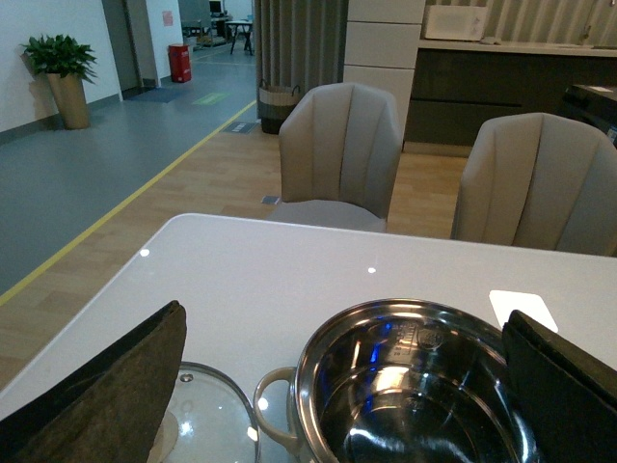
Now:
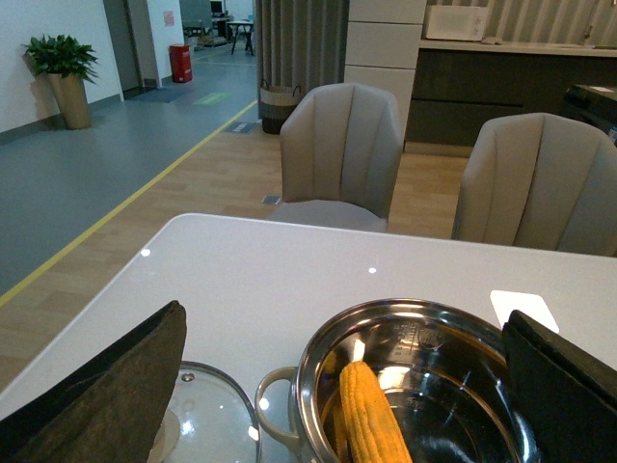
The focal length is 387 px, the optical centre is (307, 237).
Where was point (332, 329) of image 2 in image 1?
[330, 329]
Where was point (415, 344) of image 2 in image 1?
[414, 344]
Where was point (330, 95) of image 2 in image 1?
[329, 95]
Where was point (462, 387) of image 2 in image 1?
[461, 387]
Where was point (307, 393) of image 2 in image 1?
[305, 393]
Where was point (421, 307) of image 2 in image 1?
[420, 307]
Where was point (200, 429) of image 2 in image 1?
[198, 430]
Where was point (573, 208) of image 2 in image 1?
[572, 208]
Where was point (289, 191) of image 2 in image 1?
[288, 191]
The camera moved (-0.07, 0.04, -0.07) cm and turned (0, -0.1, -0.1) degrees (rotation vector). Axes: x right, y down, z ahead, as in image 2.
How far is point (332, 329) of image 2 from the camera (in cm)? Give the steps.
Same point in image 1: (330, 329)
Lens distortion: small
With the camera's turn undone = (330, 329) rotated by (0, 0.1, 0.1) degrees = (331, 329)
Parallax in x = 331 - 332 = -1 px, too small to triangulate
Depth by eye ≈ 39.0 cm
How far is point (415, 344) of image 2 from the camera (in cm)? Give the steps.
Same point in image 1: (414, 344)
Lens distortion: small
With the camera's turn undone = (414, 344) rotated by (0, 0.1, 0.1) degrees = (415, 344)
Parallax in x = 415 - 415 = 0 px, too small to triangulate
Depth by eye ≈ 41.9 cm
